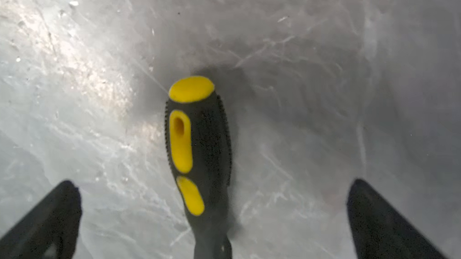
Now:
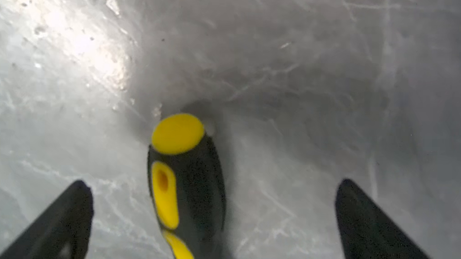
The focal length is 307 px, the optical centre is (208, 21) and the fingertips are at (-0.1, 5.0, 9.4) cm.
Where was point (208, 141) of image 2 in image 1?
[217, 97]
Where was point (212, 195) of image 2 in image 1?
[222, 144]
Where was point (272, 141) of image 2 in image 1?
[272, 107]
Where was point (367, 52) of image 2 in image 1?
[351, 25]
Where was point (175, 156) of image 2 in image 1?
[191, 104]
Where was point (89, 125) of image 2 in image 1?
[112, 90]
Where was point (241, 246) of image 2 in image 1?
[244, 210]
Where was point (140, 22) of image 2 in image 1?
out of view
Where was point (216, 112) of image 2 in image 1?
[223, 78]
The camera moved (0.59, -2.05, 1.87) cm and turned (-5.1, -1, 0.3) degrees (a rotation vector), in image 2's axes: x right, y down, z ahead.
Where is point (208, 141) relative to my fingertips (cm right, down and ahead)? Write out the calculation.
In image 1: (217, 97)
Lens distortion: small
Without the rotation = (217, 97) rotated by (5.1, 1, -0.3) degrees = (222, 69)
Shift in y = 69 − 141 = -72 px
Pixels from centre = 69 − 21 = 48 px
Depth = (focal length × move down − pixels from centre × move ahead) ÷ shift = (307 × (-2.05) − 48 × 1.87) ÷ (-72) = (-629.35 − 89.76) ÷ (-72) = -719.11 ÷ (-72) = 10.0 cm
Right of the camera ≈ 0.0 cm
Down from the camera ≈ 3.7 cm
From the fingertips = (right, down, depth) − fingertips = (0.0, 3.7, 10.0) − (-0.1, 5.0, 9.4) = (0.1, -1.3, 0.6) cm
Is that point where the fingertips would close? maybe
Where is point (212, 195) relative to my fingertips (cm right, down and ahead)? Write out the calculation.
In image 1: (222, 144)
Lens distortion: small
Without the rotation = (222, 144) rotated by (5.1, 1, -0.3) degrees = (227, 113)
Shift in y = 113 − 195 = -82 px
Pixels from centre = 113 − 21 = 92 px
Depth = (focal length × move down − pixels from centre × move ahead) ÷ shift = (307 × (-2.05) − 92 × 1.87) ÷ (-82) = (-629.35 − 172.04) ÷ (-82) = -801.39 ÷ (-82) = 9.8 cm
Right of the camera ≈ 0.1 cm
Down from the camera ≈ 5.2 cm
From the fingertips = (right, down, depth) − fingertips = (0.1, 5.2, 9.8) − (-0.1, 5.0, 9.4) = (0.2, 0.2, 0.4) cm
Is that point where the fingertips would close? yes
